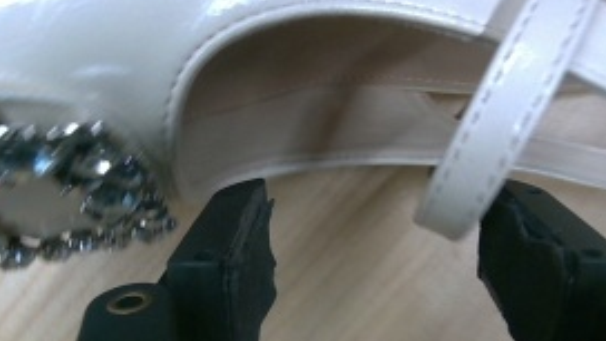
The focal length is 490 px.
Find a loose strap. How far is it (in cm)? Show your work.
Position in the image: (509, 99)
Edge pixels: (484, 78), (545, 110)
Apparent span = sqrt((545 - 484)^2 + (110 - 78)^2) = 69 px
True span ≈ 1.1 cm
Distance = focal length * true span / apparent span = 490 * 1.1 / 69 = 7.8 cm
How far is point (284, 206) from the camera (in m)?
0.149
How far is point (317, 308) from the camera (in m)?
0.152
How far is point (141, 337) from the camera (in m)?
0.067
